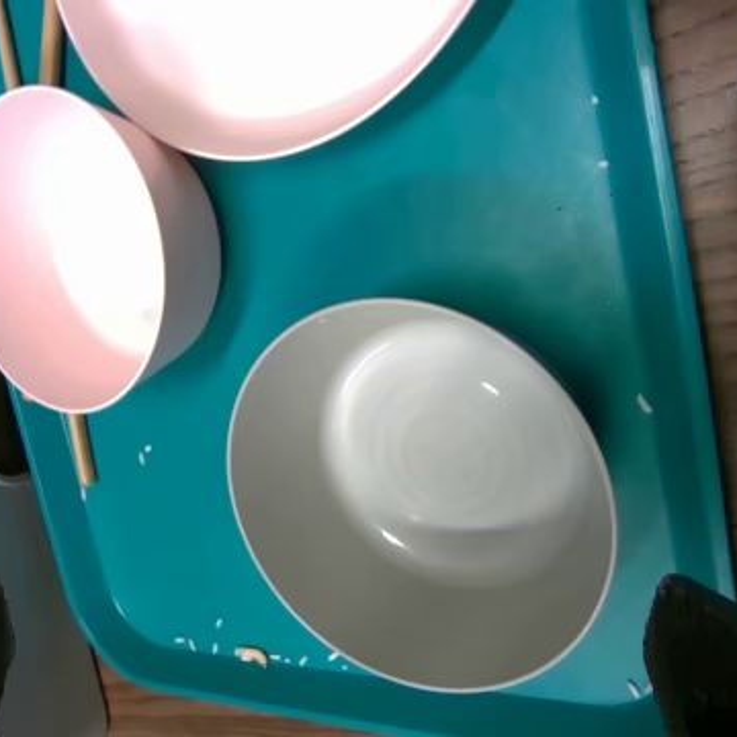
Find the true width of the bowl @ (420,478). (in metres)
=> around 0.118 m
